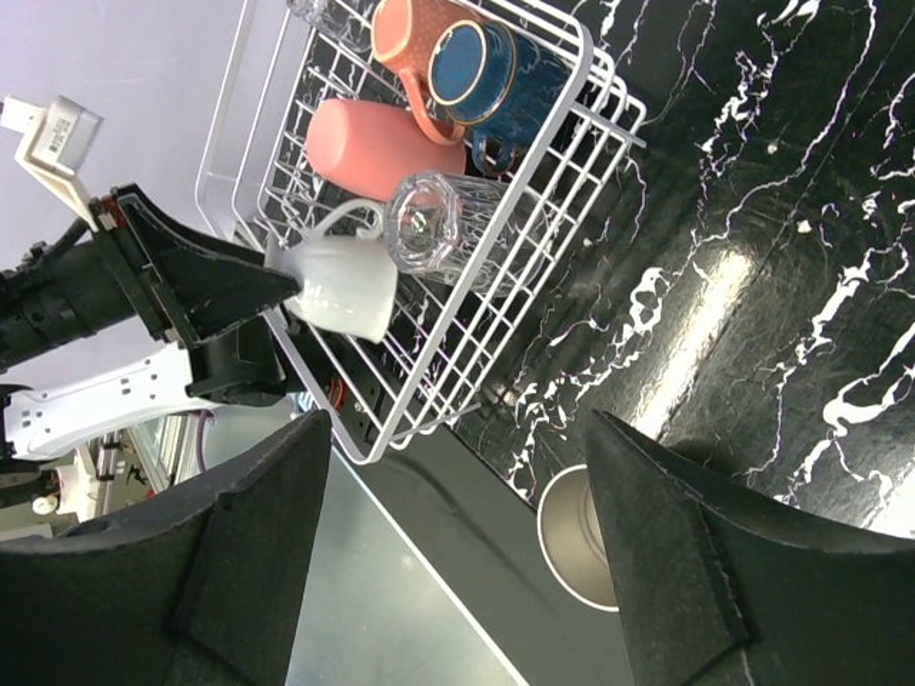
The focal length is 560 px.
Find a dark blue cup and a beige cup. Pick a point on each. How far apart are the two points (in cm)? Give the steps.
Dark blue cup: pixel (496, 82), depth ~ 33.2 cm
Beige cup: pixel (569, 536), depth ~ 33.7 cm
Gap across the image ~ 27.6 cm
Depth gap = 33.7 - 33.2 = 0.5 cm
Total distance = sqrt(gap across the image**2 + depth gap**2) = sqrt(27.6**2 + 0.5**2) = 27.6 cm
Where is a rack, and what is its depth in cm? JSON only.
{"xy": [443, 325], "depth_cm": 33.5}
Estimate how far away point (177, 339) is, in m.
0.37
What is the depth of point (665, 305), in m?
0.36
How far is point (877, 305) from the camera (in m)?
0.28
